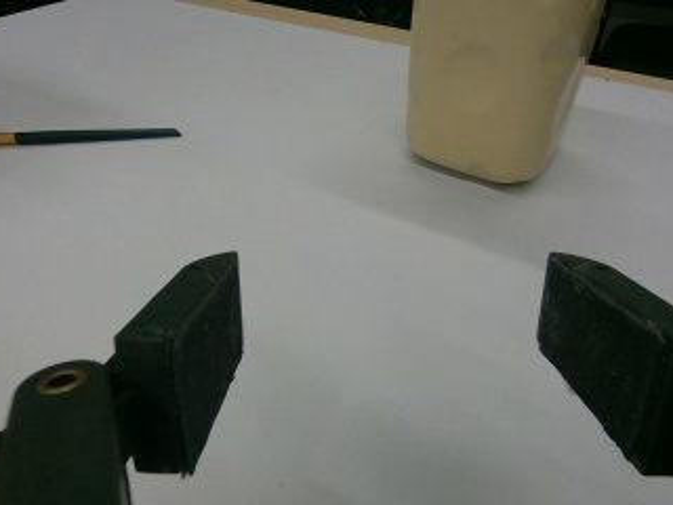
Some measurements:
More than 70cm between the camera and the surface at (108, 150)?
Nope
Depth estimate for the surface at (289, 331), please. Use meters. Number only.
0.195
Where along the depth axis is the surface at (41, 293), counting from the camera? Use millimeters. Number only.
215
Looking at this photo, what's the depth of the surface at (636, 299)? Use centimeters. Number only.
7.4
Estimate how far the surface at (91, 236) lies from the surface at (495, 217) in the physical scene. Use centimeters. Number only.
21.4
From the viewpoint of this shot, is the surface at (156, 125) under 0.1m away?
Nope
